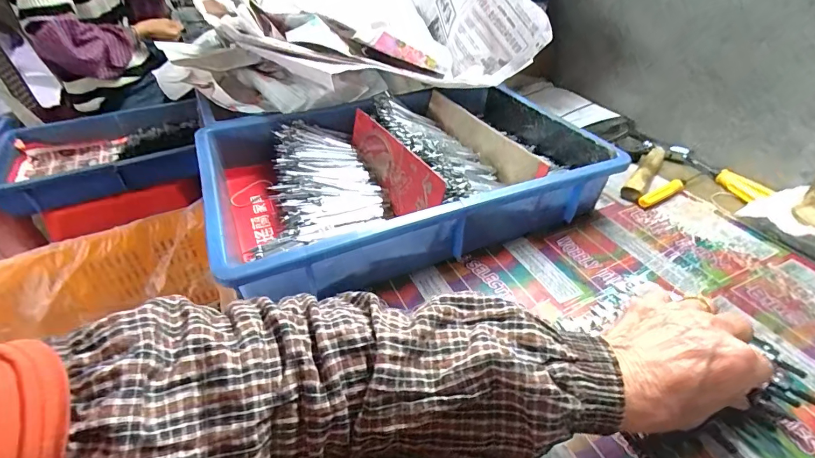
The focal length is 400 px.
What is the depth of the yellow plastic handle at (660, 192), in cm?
50.9
